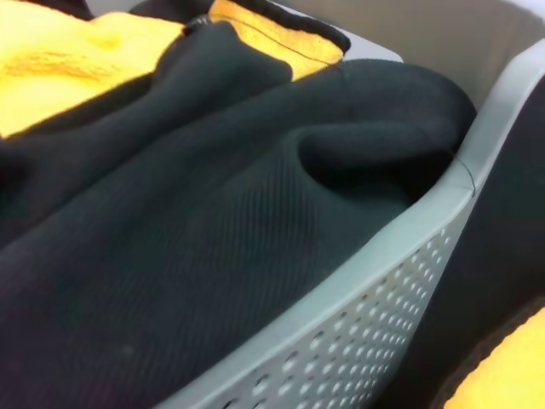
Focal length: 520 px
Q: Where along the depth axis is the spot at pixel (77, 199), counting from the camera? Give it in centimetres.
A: The spot at pixel (77, 199) sits about 9.3 cm away.
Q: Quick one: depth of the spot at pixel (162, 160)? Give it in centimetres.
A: Somewhere near 10.6 cm.
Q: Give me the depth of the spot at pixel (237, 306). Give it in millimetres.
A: I'd say 91 mm.
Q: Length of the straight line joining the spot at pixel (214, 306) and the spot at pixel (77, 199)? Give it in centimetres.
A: Straight line: 3.1 cm.
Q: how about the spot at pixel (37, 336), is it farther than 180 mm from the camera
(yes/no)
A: No
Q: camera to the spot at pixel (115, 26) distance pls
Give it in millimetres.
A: 234 mm or so.
